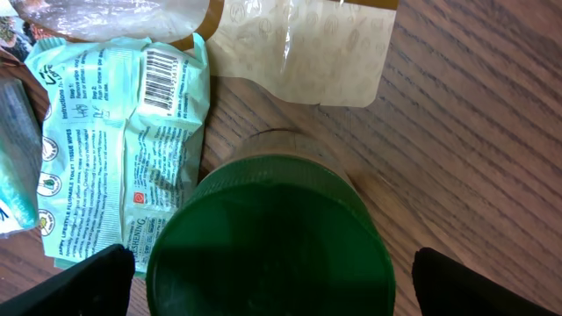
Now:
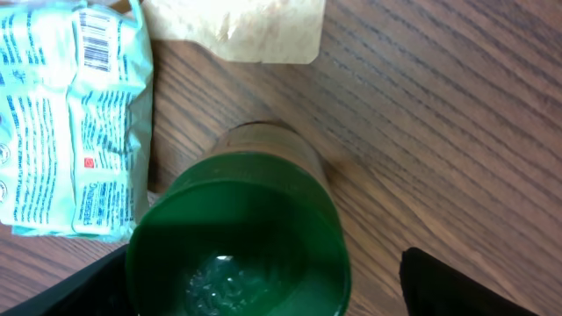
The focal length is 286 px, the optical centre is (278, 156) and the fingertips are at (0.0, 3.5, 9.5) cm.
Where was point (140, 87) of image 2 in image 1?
[196, 124]
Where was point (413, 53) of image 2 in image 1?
[469, 102]
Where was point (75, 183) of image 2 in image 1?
[123, 217]
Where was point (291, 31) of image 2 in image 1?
[352, 76]
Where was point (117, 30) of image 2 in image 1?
[182, 69]
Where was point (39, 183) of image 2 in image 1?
[87, 216]
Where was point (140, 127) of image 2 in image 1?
[191, 163]
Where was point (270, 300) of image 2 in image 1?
out of view
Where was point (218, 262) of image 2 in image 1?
out of view
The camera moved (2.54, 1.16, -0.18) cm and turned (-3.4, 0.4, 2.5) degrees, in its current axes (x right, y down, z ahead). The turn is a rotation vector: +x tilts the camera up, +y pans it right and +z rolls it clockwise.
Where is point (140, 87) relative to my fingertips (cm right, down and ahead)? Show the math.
Match in image 1: (196, 124)
Lens distortion: small
With the camera's turn undone = (196, 124) rotated by (3.4, -0.4, -2.5) degrees = (191, 110)
Disparity in x = 191 − 140 = 51 px
Pixels from centre = 191 − 278 = -87 px
Depth = (focal length × move right − pixels from centre × move ahead) / disparity = (286 × 2.54 − (-87) × (-0.18)) / 51 = (726.44 − 15.66) / 51 = 710.78 / 51 = 13.9 cm
Right of the camera = (x − centre x) × depth / focal length = (140 − 278) × 13.9 / 286 = -6.7 cm
Down from the camera = (y − centre y) × depth / focal length = (87 − 156) × 13.9 / 286 = -3.4 cm
Offset = (right, down, depth) − fingertips = (-6.7, -3.4, 13.9) − (0.0, 3.5, 9.5) = (-6.7, -6.9, 4.4) cm
Would closing now pinch that exact spot? no
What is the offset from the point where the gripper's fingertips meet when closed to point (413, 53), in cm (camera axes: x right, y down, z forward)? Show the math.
Match in image 1: (469, 102)
Lens distortion: small
With the camera's turn undone = (469, 102) rotated by (3.4, -0.4, -2.5) degrees = (466, 76)
Disparity in x = 466 − 413 = 53 px
Pixels from centre = 466 − 278 = 188 px
Depth = (focal length × move right − pixels from centre × move ahead) / disparity = (286 × 2.54 − 188 × (-0.18)) / 53 = (726.44 − (-33.84)) / 53 = 760.28 / 53 = 14.3 cm
Right of the camera = (x − centre x) × depth / focal length = (413 − 278) × 14.3 / 286 = 6.8 cm
Down from the camera = (y − centre y) × depth / focal length = (53 − 156) × 14.3 / 286 = -5.2 cm
Offset = (right, down, depth) − fingertips = (6.8, -5.2, 14.3) − (0.0, 3.5, 9.5) = (6.8, -8.7, 4.8) cm
Would closing now pinch that exact spot? no
